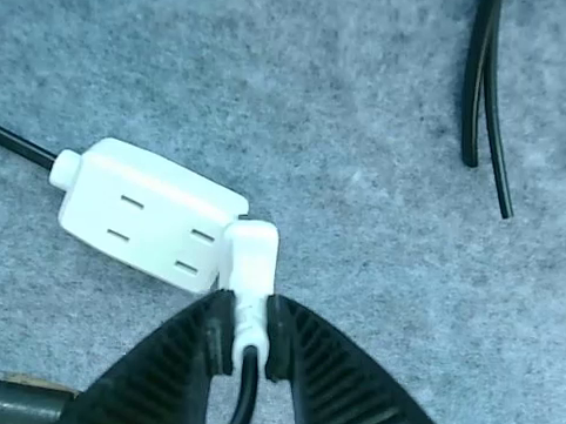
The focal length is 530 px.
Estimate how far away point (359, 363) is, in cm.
10.0
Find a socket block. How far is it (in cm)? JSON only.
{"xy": [141, 224], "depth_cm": 15.2}
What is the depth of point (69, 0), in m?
0.144
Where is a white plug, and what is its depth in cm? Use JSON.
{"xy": [250, 255], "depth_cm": 13.7}
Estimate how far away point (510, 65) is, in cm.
15.3
